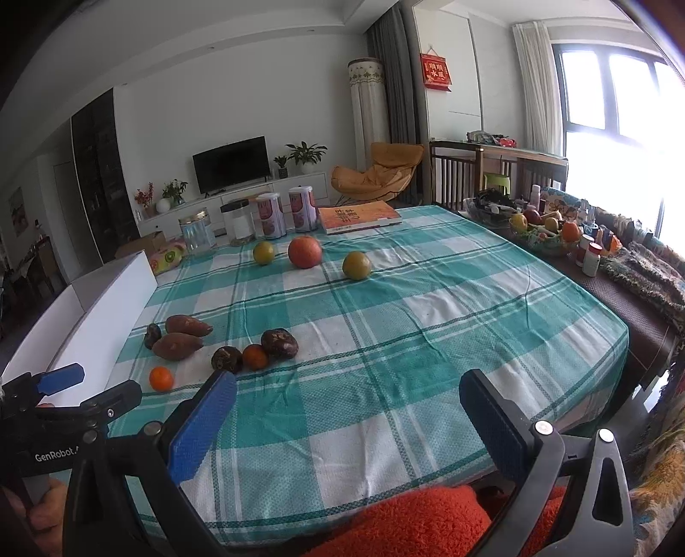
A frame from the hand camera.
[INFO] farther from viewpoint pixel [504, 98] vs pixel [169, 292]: pixel [504, 98]
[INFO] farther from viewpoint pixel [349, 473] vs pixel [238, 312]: pixel [238, 312]
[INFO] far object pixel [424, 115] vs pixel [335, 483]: pixel [424, 115]
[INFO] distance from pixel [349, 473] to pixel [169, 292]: 0.533 meters
